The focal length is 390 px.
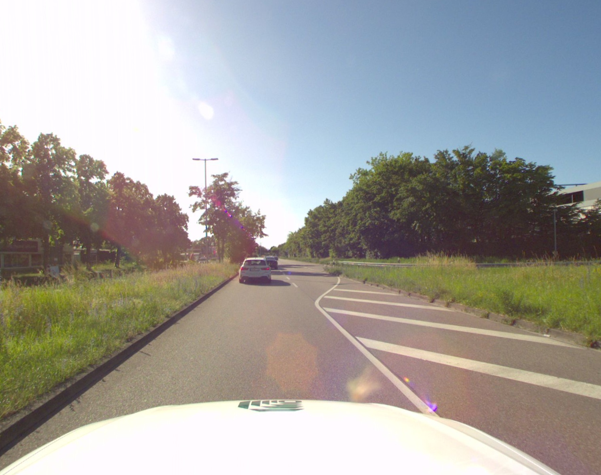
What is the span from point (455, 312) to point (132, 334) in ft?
25.6

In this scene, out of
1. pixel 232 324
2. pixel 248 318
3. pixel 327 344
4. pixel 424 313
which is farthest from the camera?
pixel 424 313

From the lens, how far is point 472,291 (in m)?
11.8

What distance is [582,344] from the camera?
6780 millimetres

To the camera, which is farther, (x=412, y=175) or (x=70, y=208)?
(x=412, y=175)

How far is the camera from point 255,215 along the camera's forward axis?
68371 millimetres

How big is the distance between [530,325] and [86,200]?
53785 millimetres

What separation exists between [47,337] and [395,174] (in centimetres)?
4886

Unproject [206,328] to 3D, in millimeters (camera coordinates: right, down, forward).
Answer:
(-2023, 1902, 7996)

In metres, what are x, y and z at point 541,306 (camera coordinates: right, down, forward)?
(5.01, 1.44, 8.63)

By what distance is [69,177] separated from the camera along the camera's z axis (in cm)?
4087

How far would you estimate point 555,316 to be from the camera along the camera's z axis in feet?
25.9

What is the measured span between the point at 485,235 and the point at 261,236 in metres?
39.9

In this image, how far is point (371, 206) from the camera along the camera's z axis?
2069 inches

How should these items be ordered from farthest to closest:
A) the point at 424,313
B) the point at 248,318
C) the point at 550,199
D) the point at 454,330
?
1. the point at 550,199
2. the point at 424,313
3. the point at 248,318
4. the point at 454,330

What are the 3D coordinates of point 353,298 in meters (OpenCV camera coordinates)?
(1.81, 2.13, 13.92)

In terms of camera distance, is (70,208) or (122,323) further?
(70,208)

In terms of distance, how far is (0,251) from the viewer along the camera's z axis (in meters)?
43.9

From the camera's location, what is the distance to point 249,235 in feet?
193

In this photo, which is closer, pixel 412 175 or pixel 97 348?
pixel 97 348

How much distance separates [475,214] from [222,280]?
109 ft

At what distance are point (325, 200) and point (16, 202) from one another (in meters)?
56.4

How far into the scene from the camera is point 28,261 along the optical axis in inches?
1949
